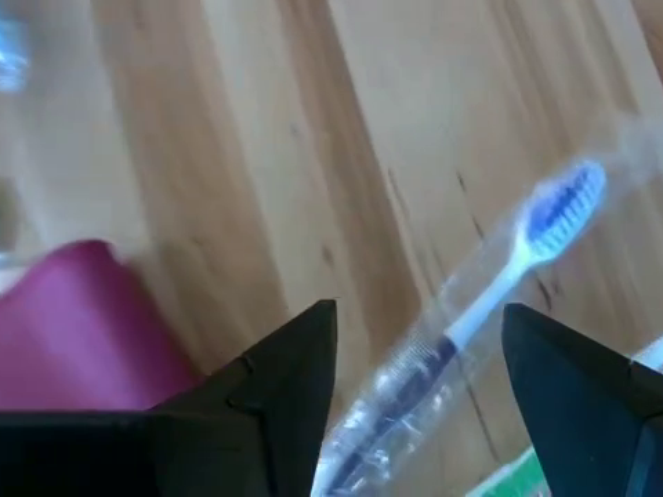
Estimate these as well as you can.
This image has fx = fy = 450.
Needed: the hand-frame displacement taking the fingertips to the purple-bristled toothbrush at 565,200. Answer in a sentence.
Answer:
The three-part move needed to put the fingertips on the purple-bristled toothbrush at 565,200 is 4.5 centimetres to the right, 2.5 centimetres up and 3.3 centimetres forward.
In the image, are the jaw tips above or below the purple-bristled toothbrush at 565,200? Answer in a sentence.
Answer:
The jaw tips appear below the purple-bristled toothbrush at 565,200 in the image.
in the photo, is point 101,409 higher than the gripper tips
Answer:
No.
